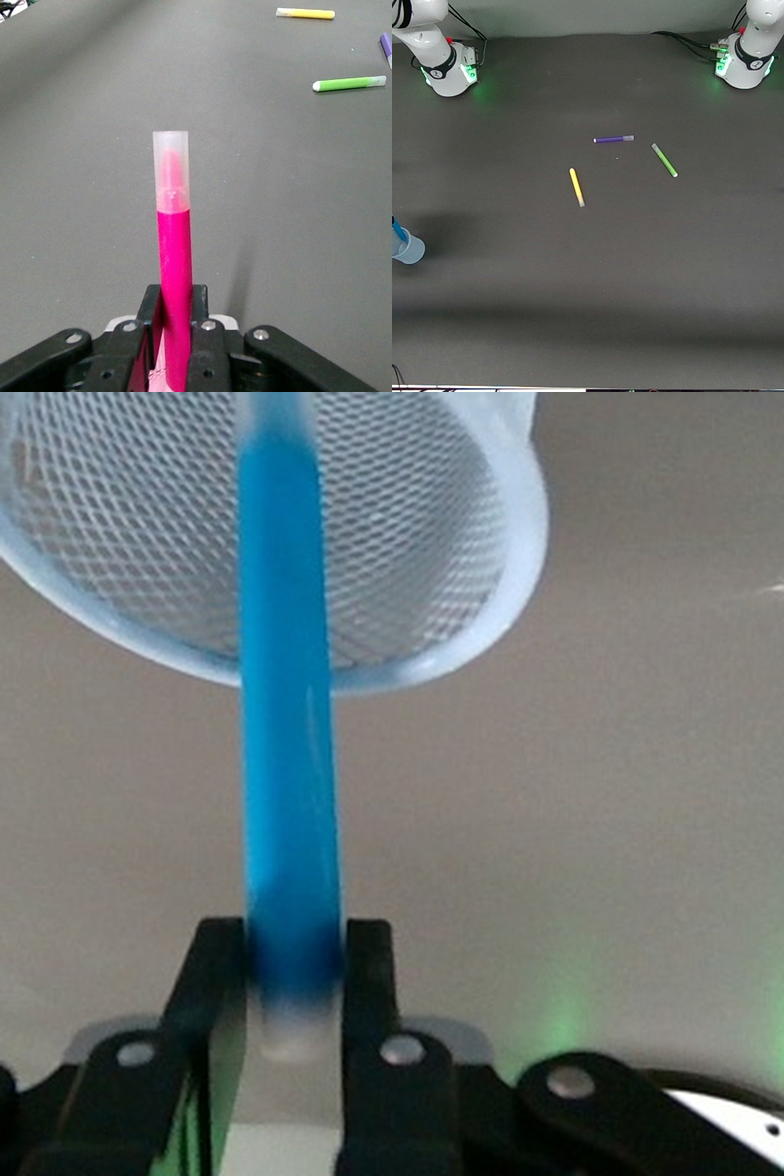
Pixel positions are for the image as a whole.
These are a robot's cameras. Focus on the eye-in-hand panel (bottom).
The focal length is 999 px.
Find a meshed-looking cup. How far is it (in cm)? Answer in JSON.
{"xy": [137, 447], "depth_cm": 17.6}
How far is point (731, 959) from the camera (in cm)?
45.5
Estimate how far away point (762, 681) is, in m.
0.30
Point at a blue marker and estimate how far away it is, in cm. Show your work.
Location: (289, 716)
Edge pixels: (244, 698), (331, 693)
Size in the image = √((331 - 244)² + (698 - 693)²) = 87 px
Physical size ≈ 1.1 cm
Distance from the camera = focal length × physical size / size in the image = 999 × 1.1 / 87 = 12.6 cm
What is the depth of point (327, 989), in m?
0.13
